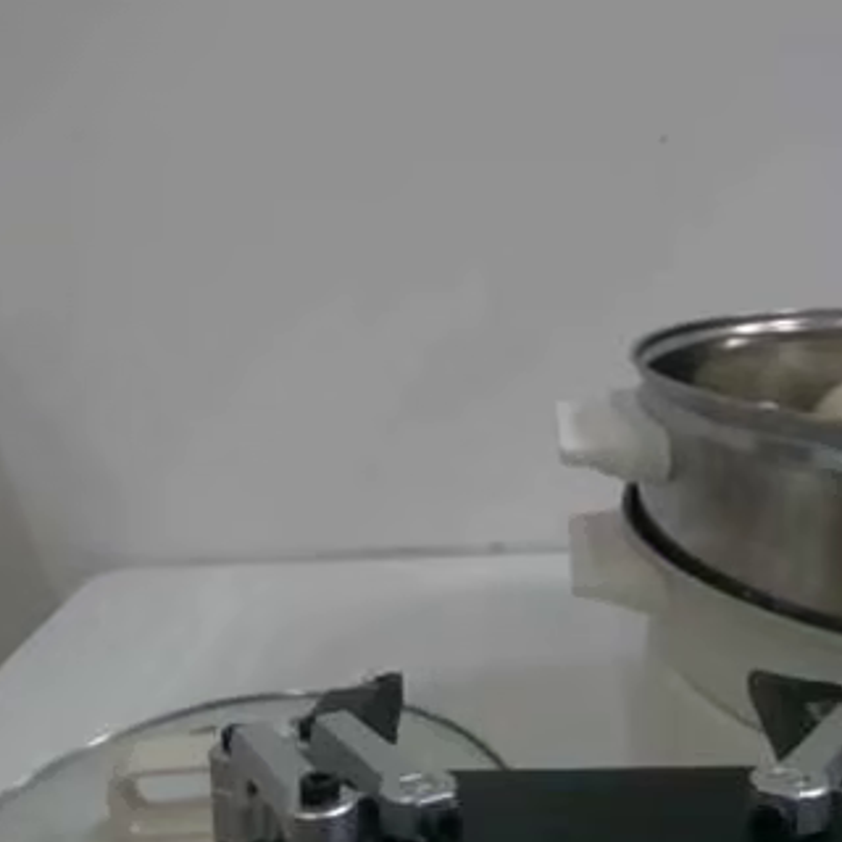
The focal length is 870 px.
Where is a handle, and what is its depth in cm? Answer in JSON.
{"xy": [611, 438], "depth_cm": 35.3}
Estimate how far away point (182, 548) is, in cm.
71.8
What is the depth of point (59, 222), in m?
0.63
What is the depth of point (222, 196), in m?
0.63
